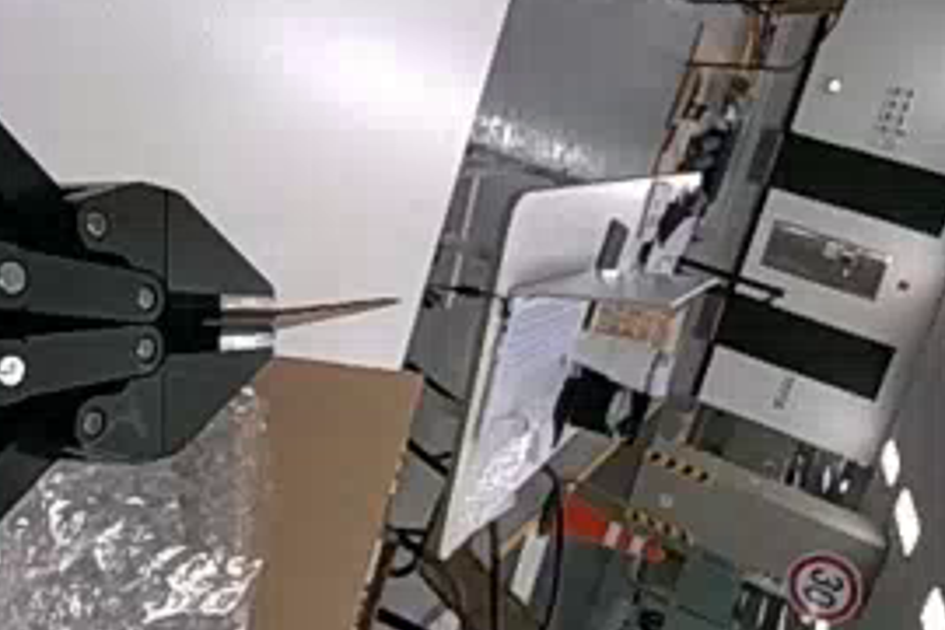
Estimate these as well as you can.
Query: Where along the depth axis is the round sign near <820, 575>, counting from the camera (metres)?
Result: About 4.636 metres.
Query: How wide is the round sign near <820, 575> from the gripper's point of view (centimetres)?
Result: Close to 44.0 centimetres.
